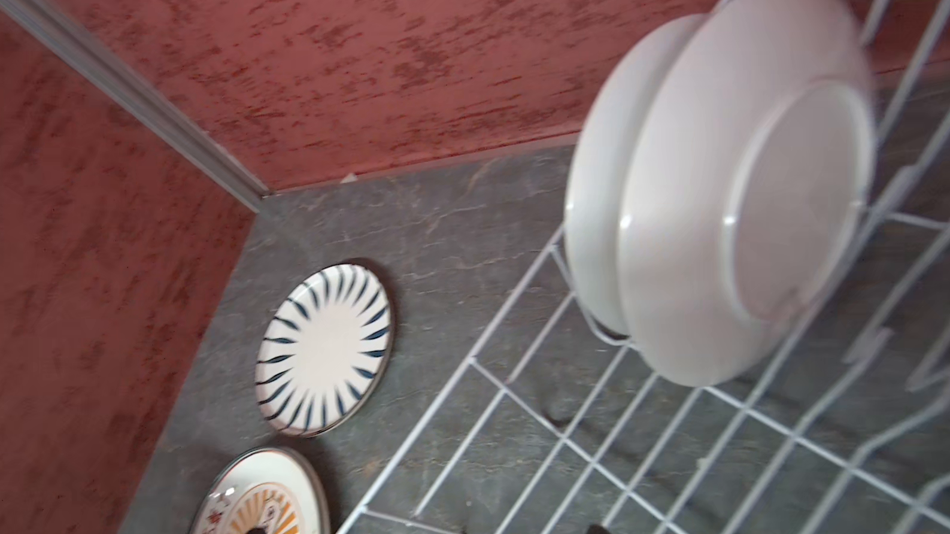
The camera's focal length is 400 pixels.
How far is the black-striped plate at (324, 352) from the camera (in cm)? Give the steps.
Actual span ≈ 20.1 cm
Opposite edges: (274, 427), (374, 274)
Span in pixels = √((374 - 274)² + (427 - 274)²) = 183 px
Depth = focal length × actual span / span in pixels = 400 × 20.1 / 183 = 43.9 cm
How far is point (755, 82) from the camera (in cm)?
17.1
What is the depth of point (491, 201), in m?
0.450
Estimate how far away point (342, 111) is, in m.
0.518
